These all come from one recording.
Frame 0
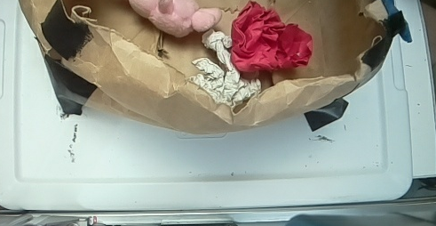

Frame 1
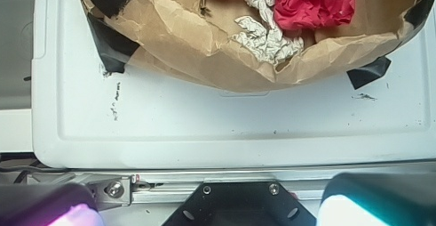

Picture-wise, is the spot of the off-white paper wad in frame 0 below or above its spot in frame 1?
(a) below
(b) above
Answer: (a) below
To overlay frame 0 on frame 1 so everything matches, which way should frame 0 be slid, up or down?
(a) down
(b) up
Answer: (b) up
